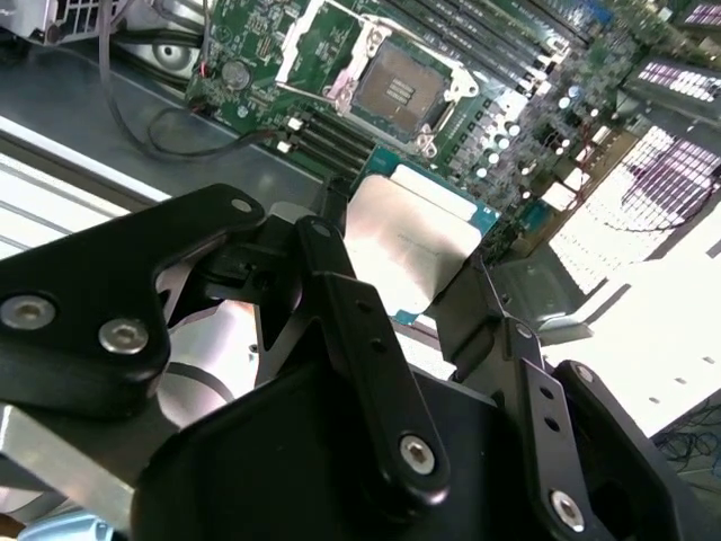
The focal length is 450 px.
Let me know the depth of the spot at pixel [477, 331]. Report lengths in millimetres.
132mm.
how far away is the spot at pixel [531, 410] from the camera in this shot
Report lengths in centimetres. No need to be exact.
9cm.
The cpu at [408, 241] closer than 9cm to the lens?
No.
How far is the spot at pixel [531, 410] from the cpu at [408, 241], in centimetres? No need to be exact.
7cm.
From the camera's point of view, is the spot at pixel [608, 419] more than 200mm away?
No.
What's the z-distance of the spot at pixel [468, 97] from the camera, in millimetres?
338mm.
